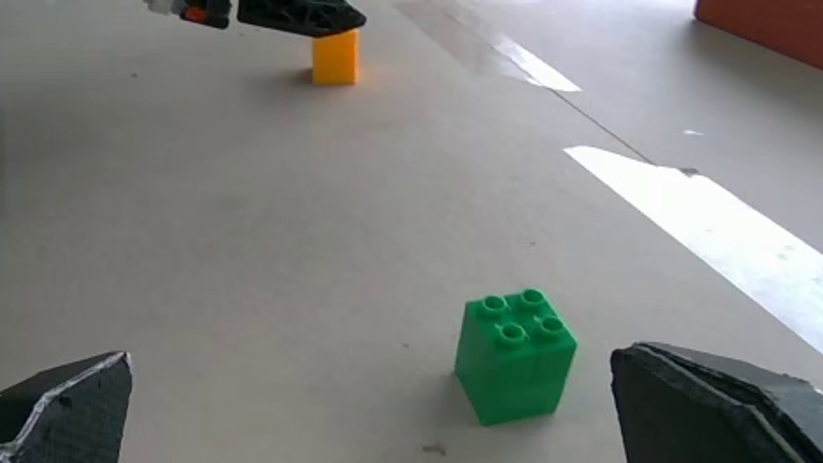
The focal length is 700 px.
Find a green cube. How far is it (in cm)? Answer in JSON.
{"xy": [518, 348], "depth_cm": 23.6}
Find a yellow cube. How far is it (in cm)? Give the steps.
Position in the image: (334, 53)
Endpoints: (313, 57), (357, 57)
Apparent size = 357 - 313 = 44 px
Actual size ≈ 2.9 cm
Depth = focal length · actual size / apparent size = 700 · 2.9 / 44 = 46.1 cm
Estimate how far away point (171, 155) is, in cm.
40.6
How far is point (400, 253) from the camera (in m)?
0.333
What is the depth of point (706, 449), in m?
0.075
